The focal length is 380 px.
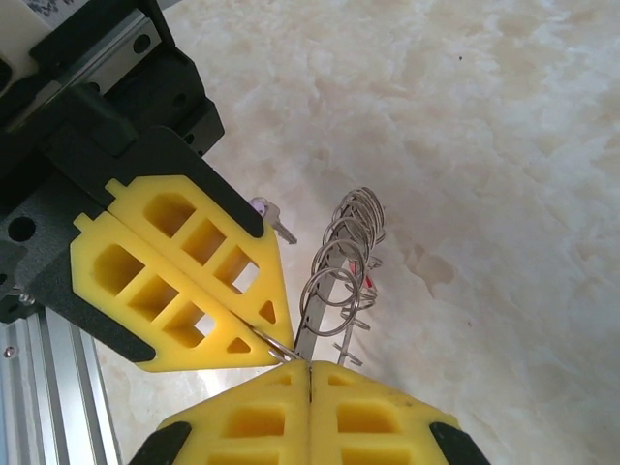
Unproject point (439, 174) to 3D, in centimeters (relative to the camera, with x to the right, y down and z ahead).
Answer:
(11.2, -5.3, 32.9)

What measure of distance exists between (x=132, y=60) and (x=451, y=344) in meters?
0.26

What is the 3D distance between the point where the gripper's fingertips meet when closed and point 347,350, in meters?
0.20

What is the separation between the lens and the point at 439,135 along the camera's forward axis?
346 mm

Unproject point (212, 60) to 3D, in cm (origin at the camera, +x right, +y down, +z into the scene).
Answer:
(-12.0, -21.6, 46.4)

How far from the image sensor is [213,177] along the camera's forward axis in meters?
0.10

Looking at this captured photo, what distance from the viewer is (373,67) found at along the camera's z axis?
40.0 cm

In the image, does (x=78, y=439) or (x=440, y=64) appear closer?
(x=78, y=439)

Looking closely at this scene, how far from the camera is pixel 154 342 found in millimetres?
101

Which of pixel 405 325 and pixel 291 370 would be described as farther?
pixel 405 325

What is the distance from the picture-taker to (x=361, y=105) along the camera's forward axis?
38.1 centimetres

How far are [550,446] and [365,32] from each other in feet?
1.36

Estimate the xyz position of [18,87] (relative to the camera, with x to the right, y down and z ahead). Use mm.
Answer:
(-79, -40, 102)

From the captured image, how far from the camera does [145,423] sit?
0.29 meters

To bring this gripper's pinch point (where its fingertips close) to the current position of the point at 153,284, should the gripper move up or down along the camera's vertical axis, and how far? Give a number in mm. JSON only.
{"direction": "up", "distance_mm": 23}

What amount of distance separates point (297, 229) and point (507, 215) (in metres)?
0.17

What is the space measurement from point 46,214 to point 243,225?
0.05 m

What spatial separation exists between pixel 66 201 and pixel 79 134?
17 mm

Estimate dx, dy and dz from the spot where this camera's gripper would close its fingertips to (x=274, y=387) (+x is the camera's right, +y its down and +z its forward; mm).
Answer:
(-8, -5, -18)

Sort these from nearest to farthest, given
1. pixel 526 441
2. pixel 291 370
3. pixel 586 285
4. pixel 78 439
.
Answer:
pixel 291 370
pixel 526 441
pixel 586 285
pixel 78 439

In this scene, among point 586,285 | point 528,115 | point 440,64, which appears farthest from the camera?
point 440,64

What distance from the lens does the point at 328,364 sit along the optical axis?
0.282 feet

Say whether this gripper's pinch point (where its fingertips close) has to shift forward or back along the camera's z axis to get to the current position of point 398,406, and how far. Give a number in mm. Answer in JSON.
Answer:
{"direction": "back", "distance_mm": 25}

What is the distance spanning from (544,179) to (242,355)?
29.9 cm

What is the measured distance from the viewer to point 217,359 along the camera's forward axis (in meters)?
0.10

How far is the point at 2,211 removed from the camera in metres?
0.10

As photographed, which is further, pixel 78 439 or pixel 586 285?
pixel 78 439
